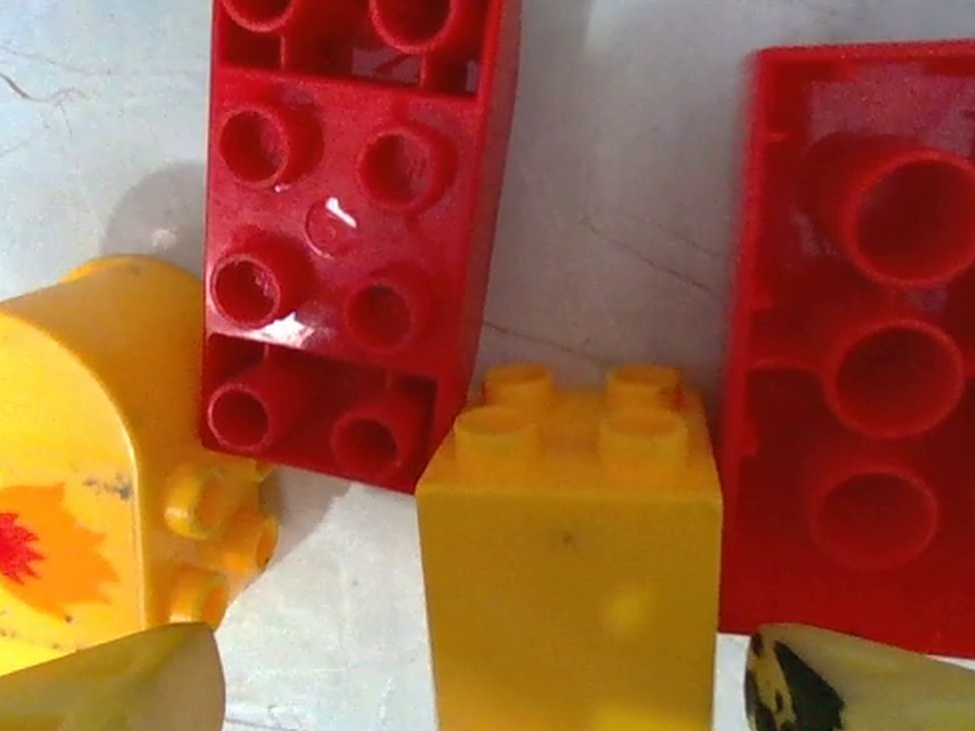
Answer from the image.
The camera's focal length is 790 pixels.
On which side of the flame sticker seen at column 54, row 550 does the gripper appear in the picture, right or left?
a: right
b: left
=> a: right
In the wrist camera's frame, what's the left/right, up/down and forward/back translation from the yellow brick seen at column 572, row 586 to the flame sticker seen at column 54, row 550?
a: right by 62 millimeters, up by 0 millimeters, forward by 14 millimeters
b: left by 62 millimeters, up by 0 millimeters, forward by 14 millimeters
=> b: left by 62 millimeters, up by 0 millimeters, forward by 14 millimeters
